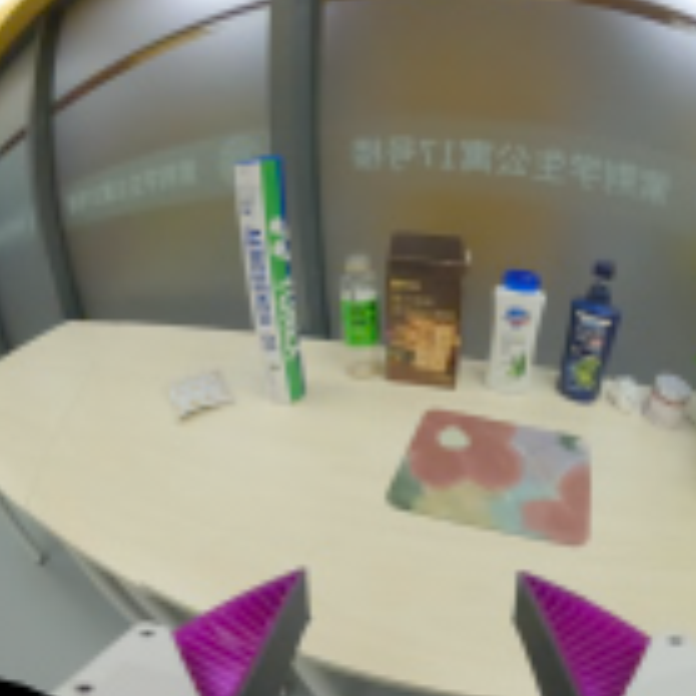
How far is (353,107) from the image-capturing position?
0.75m

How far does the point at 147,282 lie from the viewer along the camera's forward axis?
114.1 centimetres

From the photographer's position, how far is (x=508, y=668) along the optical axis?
0.31m

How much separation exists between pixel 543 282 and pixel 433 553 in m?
0.57

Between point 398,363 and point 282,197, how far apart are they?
0.33 m

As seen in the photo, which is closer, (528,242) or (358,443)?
(358,443)

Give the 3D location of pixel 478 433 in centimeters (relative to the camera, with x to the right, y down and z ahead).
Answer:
(18.9, 12.2, 61.1)

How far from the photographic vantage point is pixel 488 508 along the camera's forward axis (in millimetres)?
487

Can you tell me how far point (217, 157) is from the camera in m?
0.89

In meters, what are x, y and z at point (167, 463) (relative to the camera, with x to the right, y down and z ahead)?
(-0.281, 0.164, 0.614)

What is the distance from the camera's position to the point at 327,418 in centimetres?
67.7

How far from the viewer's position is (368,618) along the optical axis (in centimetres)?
37.9

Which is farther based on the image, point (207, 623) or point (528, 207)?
point (528, 207)

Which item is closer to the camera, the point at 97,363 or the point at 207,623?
the point at 207,623

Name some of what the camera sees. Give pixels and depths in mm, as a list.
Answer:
- white bottle (518, 332): 643 mm
- dark bottle (593, 337): 598 mm
- tall green-and-white box (272, 282): 610 mm
- brown box (428, 307): 660 mm
- long pale table (152, 483): 578 mm
- green bottle (358, 317): 711 mm

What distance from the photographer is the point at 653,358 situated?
0.76 metres

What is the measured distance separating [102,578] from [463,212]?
1.05 metres

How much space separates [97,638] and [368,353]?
4.133ft
